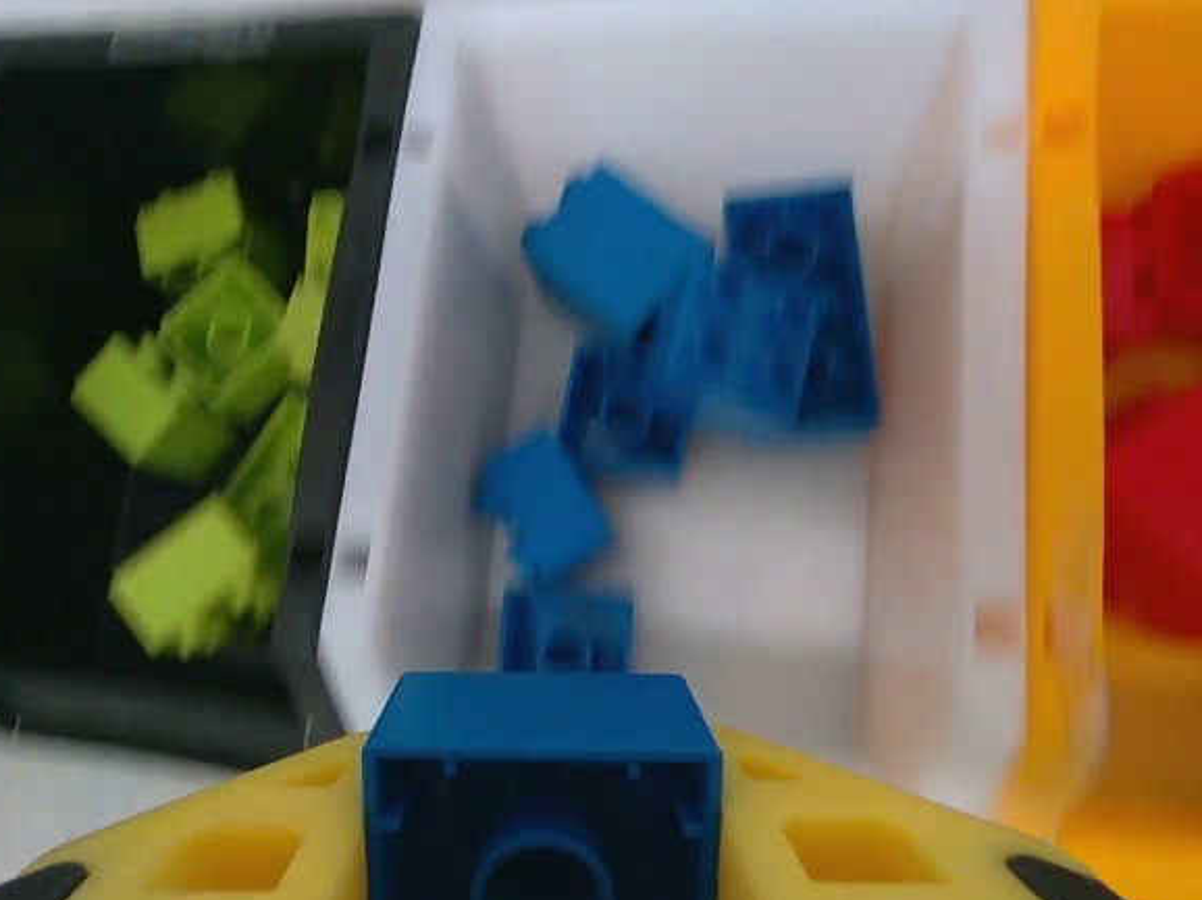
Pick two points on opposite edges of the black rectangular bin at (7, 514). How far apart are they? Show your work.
Real size ≈ 17.5 cm
Opposite edges: (87, 736), (165, 30)
Size in pixels = √((165 - 87)² + (736 - 30)²) = 710 px
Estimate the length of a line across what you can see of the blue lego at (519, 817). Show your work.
Real size ≈ 3.0 cm
Opposite edges: (367, 817), (720, 817)
Size in pixels = 720 - 367 = 353 px
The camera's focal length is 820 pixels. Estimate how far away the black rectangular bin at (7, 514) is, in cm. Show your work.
Distance from the camera = focal length × real size / size in pixels = 820 × 17.5 / 710 = 20.2 cm
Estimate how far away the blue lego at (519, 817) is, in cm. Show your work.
Distance from the camera = focal length × real size / size in pixels = 820 × 3.0 / 353 = 7.0 cm
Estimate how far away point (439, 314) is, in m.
0.18
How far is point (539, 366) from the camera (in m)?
0.24
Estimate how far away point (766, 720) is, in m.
0.21
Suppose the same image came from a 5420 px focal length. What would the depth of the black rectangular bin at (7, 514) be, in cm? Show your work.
Distance from the camera = focal length × real size / size in pixels = 5420 × 17.5 / 710 = 133.6 cm
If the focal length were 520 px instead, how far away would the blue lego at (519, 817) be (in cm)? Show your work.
Distance from the camera = focal length × real size / size in pixels = 520 × 3.0 / 353 = 4.4 cm
